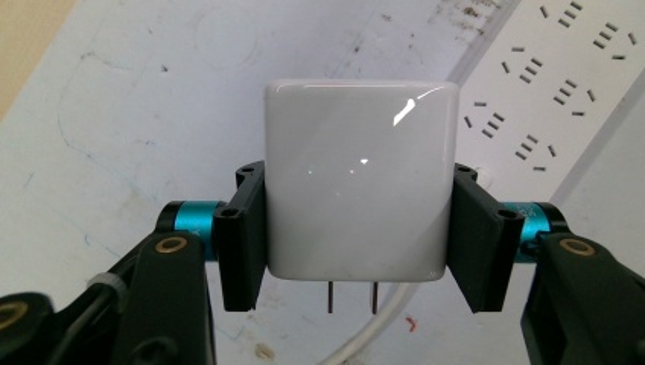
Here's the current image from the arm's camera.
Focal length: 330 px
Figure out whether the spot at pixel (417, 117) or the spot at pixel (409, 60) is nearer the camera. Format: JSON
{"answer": "spot at pixel (417, 117)"}
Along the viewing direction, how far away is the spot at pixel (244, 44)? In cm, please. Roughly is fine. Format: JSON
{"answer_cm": 25}
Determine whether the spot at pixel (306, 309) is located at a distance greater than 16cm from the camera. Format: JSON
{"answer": true}
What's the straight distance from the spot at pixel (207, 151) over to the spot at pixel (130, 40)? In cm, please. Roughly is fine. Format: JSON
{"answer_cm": 11}
